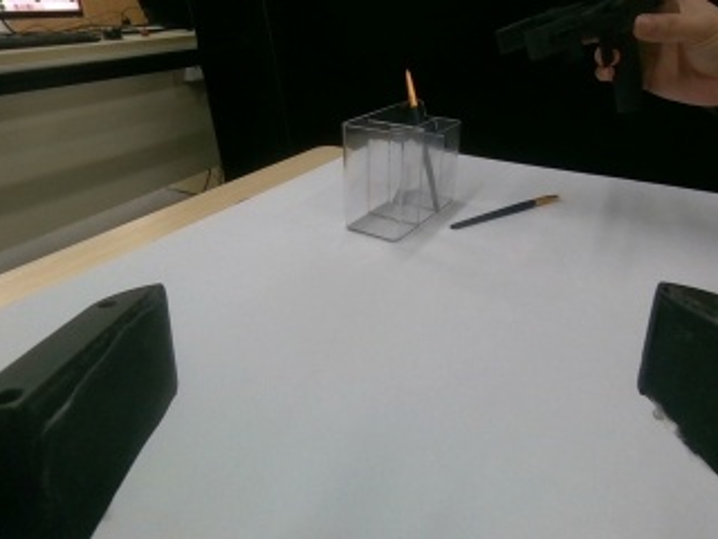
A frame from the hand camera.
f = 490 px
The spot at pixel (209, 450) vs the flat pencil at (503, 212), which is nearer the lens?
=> the spot at pixel (209, 450)
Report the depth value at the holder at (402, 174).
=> 42 centimeters
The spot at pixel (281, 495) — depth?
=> 22 centimeters
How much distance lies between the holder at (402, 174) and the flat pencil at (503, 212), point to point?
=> 13 centimeters
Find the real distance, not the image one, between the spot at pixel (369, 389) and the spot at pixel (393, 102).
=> 107 centimeters
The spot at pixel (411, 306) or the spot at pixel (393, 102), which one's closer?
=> the spot at pixel (411, 306)
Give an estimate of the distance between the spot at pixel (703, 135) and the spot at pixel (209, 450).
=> 93 centimeters
